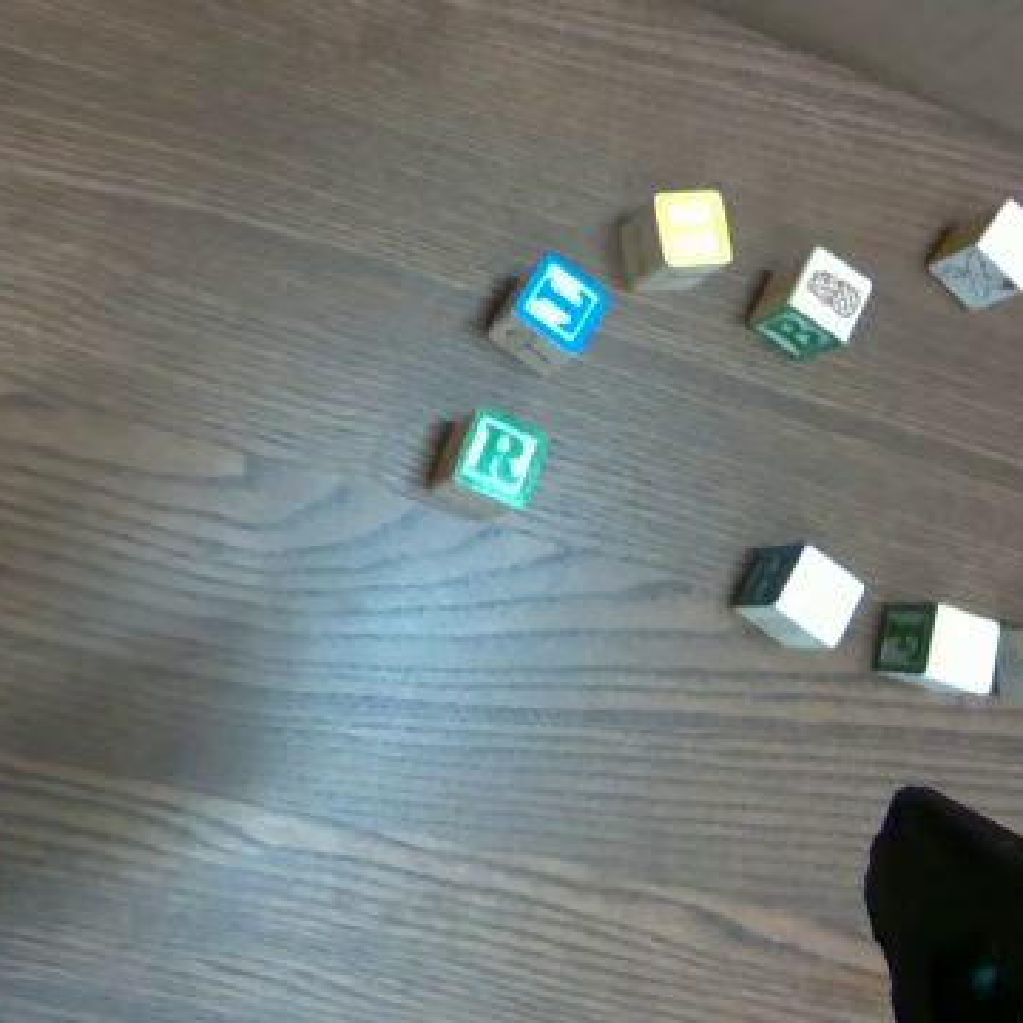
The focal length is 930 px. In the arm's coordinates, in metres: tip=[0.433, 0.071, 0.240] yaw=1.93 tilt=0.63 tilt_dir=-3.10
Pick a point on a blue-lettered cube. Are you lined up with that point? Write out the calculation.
Blue-lettered cube: at (544, 325)
Spot straight below the gripper: (221, 699)
Gap right in the image ≈ 0.112 m
Gap up in the image ≈ 0.137 m
Image right, in the arm's axes = (cos(yaw), sin(yaw)) = (cos(1.93), sin(1.93)) = (-0.352, 0.936)
Image up, in the arm's axes = (-sin(yaw), cos(yaw)) = (-0.936, -0.352)
Move = gap right * image right + gap up * image up = 0.112 * (-0.352, 0.936) + 0.137 * (-0.936, -0.352) = (-0.168, 0.057) m
New position = tip + move = (0.433, 0.071) + (-0.168, 0.057) = (0.265, 0.128) m
Distance to move = sqrt((-0.168)^2 + 0.057^2) = 0.177 m
Lined up (within 0.02 m)? 0.177 >= 0.02, so no
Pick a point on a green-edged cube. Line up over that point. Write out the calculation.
Green-edged cube: at (487, 470)
Spot straight below the gripper: (221, 699)
Gap right in the image ≈ 0.089 m
Gap up in the image ≈ 0.082 m
Image right, in the arm's axes = (cos(yaw), sin(yaw)) = (cos(1.93), sin(1.93)) = (-0.352, 0.936)
Image up, in the arm's axes = (-sin(yaw), cos(yaw)) = (-0.936, -0.352)
Move = gap right * image right + gap up * image up = 0.089 * (-0.352, 0.936) + 0.082 * (-0.936, -0.352) = (-0.108, 0.054) m
New position = tip + move = (0.433, 0.071) + (-0.108, 0.054) = (0.325, 0.125) m
Distance to move = sqrt((-0.108)^2 + 0.054^2) = 0.121 m
Already lined up (within 0.02 m)? 0.121 >= 0.02, so no
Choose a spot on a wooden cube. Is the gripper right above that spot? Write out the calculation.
Wooden cube: at (797, 598)
Spot straight below the gripper: (221, 699)
Gap right in the image ≈ 0.215 m
Gap up in the image ≈ 0.038 m
Image right, in the arm's axes = (cos(yaw), sin(yaw)) = (cos(1.93), sin(1.93)) = (-0.352, 0.936)
Image up, in the arm's axes = (-sin(yaw), cos(yaw)) = (-0.936, -0.352)
Move = gap right * image right + gap up * image up = 0.215 * (-0.352, 0.936) + 0.038 * (-0.936, -0.352) = (-0.111, 0.188) m
New position = tip + move = (0.433, 0.071) + (-0.111, 0.188) = (0.322, 0.259) m
Distance to move = sqrt((-0.111)^2 + 0.188^2) = 0.218 m
Lined up (within 0.02 m)? 0.218 >= 0.02, so no
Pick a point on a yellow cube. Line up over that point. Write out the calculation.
Yellow cube: at (677, 231)
Spot straight below the gripper: (221, 699)
Gap right in the image ≈ 0.168 m
Gap up in the image ≈ 0.180 m
Image right, in the arm's axes = (cos(yaw), sin(yaw)) = (cos(1.93), sin(1.93)) = (-0.352, 0.936)
Image up, in the arm's axes = (-sin(yaw), cos(yaw)) = (-0.936, -0.352)
Move = gap right * image right + gap up * image up = 0.168 * (-0.352, 0.936) + 0.180 * (-0.936, -0.352) = (-0.228, 0.094) m
New position = tip + move = (0.433, 0.071) + (-0.228, 0.094) = (0.205, 0.165) m
Distance to move = sqrt((-0.228)^2 + 0.094^2) = 0.247 m
Already lined up (within 0.02 m)? 0.247 >= 0.02, so no
